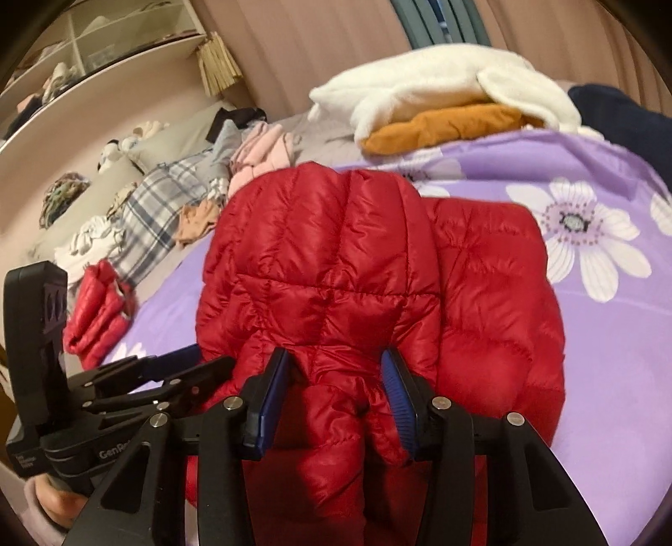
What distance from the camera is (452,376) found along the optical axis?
11.5 cm

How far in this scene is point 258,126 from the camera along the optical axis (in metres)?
0.58

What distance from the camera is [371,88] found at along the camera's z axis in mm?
364

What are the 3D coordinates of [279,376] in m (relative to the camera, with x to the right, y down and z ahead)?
(-0.023, 0.035, 0.101)

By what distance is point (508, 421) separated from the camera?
2.63 inches

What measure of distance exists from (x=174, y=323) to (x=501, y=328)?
1.454ft

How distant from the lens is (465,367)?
114 millimetres

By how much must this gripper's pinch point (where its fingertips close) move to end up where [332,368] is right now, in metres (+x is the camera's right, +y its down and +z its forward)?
(-0.004, 0.004, 0.003)

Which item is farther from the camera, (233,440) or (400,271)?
(400,271)

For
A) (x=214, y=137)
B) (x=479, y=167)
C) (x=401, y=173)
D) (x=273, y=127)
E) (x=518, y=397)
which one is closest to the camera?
(x=518, y=397)

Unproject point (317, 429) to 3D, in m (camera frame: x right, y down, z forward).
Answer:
(-0.009, 0.065, 0.110)

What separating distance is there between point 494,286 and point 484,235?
0.04m

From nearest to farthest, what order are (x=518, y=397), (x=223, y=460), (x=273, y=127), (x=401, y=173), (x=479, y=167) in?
(x=223, y=460) → (x=518, y=397) → (x=479, y=167) → (x=401, y=173) → (x=273, y=127)

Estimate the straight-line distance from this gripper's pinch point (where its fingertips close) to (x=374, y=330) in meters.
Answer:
0.02

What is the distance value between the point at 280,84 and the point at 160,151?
2.246 ft

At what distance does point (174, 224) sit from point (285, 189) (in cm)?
74.5

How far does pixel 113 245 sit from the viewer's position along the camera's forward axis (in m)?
0.58

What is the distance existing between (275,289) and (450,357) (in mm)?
99

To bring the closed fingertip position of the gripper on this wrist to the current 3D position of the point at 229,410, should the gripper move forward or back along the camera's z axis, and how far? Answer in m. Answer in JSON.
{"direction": "back", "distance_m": 0.057}

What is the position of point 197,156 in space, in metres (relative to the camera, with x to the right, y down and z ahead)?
(-0.579, -0.553, 0.876)

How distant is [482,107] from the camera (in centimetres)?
28.8

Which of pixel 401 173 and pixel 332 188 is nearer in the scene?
pixel 332 188

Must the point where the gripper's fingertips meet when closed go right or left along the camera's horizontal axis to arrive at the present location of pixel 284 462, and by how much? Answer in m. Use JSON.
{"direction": "left", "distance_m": 0.024}

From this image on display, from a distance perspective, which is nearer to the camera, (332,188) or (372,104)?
(332,188)

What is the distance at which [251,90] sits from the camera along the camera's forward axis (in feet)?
3.60

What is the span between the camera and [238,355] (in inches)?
6.02

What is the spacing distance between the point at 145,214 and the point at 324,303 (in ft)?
2.77
